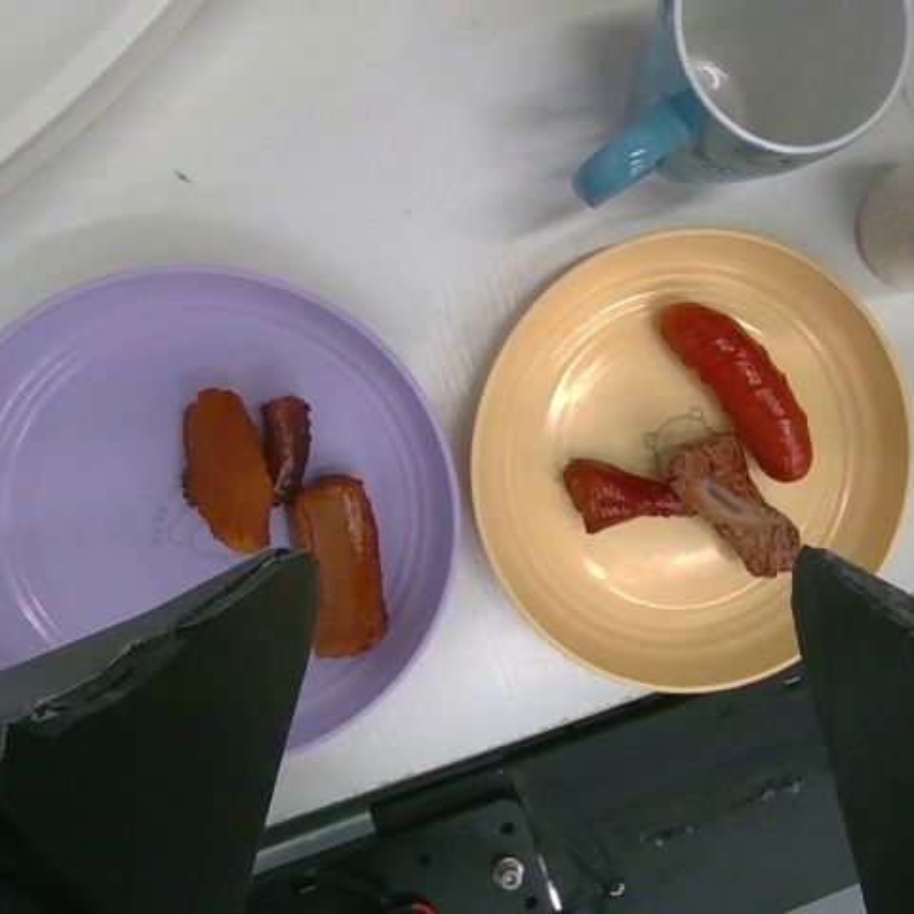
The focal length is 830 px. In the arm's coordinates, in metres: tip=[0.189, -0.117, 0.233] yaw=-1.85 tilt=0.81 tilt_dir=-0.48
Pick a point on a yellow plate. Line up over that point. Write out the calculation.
Yellow plate: pixel (640, 595)
Going straight down, the gripper lands at: (462, 471)
Offset right in the image ≈ 0.080 m
Offset up in the image ≈ -0.058 m
Image right, in the arm's axes = (cos(yaw), sin(yaw)) = (cos(-1.85), sin(-1.85)) = (-0.276, -0.961)
Image up, in the arm's axes = (-sin(yaw), cos(yaw)) = (0.961, -0.276)
Move = offset right × image right + offset up × image up = 0.080 × (-0.276, -0.961) + (-0.058) × (0.961, -0.276) = (-0.078, -0.061) m
Goal = tip + move = (0.189, -0.117) + (-0.078, -0.061) = (0.111, -0.178) m
Length of the move = √((-0.078)² + (-0.061)²) = 0.099 m
Already lined up (within 0.02 m)? 0.099 ≥ 0.02, so no
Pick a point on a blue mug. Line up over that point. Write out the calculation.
Blue mug: pixel (770, 75)
Going straight down, the gripper lands at: (462, 471)
Offset right in the image ≈ 0.125 m
Offset up in the image ≈ 0.161 m
Image right, in the arm's axes = (cos(yaw), sin(yaw)) = (cos(-1.85), sin(-1.85)) = (-0.276, -0.961)
Image up, in the arm's axes = (-sin(yaw), cos(yaw)) = (0.961, -0.276)
Move = offset right × image right + offset up × image up = 0.125 × (-0.276, -0.961) + 0.161 × (0.961, -0.276) = (0.120, -0.165) m
Goal = tip + move = (0.189, -0.117) + (0.120, -0.165) = (0.309, -0.282) m
Length of the move = √(0.120² + (-0.165)²) = 0.204 m
Already lined up (within 0.02 m)? 0.204 ≥ 0.02, so no
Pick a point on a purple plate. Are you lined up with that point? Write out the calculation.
Purple plate: pixel (63, 534)
Going straight down, the gripper lands at: (462, 471)
Offset right in the image ≈ -0.157 m
Offset up in the image ≈ -0.024 m
Image right, in the arm's axes = (cos(yaw), sin(yaw)) = (cos(-1.85), sin(-1.85)) = (-0.276, -0.961)
Image up, in the arm's axes = (-sin(yaw), cos(yaw)) = (0.961, -0.276)
Move = offset right × image right + offset up × image up = -0.157 × (-0.276, -0.961) + (-0.024) × (0.961, -0.276) = (0.020, 0.158) m
Goal = tip + move = (0.189, -0.117) + (0.020, 0.158) = (0.209, 0.041) m
Length of the move = √(0.020² + 0.158²) = 0.159 m
Lined up (within 0.02 m)? 0.159 ≥ 0.02, so no
